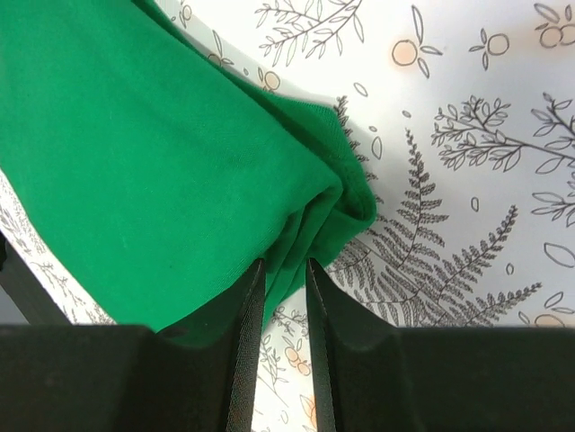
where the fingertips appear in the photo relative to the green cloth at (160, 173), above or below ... below
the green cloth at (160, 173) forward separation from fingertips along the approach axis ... 4.9cm
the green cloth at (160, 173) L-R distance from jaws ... 6.2cm to the left
